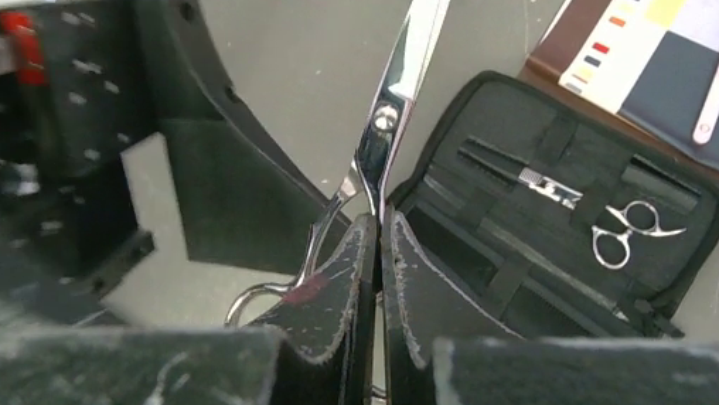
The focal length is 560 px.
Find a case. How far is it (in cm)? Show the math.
Location: (515, 248)
Edges: (421, 158), (686, 290)
Size in pixels = √((686 − 421)² + (290 − 158)²) = 296 px
Real size ≈ 21.8 cm
Depth = focal length × real size / size in pixels = 560 × 21.8 / 296 = 41.2 cm
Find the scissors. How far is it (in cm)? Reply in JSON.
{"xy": [409, 61], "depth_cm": 15.1}
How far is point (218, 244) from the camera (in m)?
0.207
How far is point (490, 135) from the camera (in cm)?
45.6
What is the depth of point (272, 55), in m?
0.540
